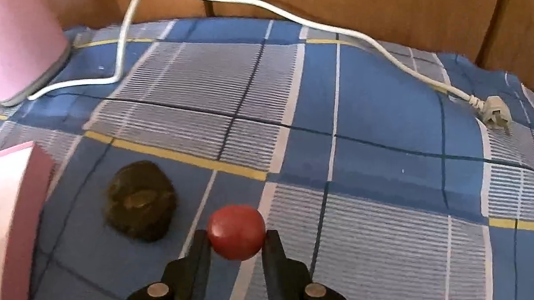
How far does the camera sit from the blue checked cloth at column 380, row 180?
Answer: 6.8 inches.
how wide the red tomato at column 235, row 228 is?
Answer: 0.9 inches.
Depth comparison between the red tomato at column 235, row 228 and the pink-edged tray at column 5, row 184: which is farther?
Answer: The pink-edged tray.
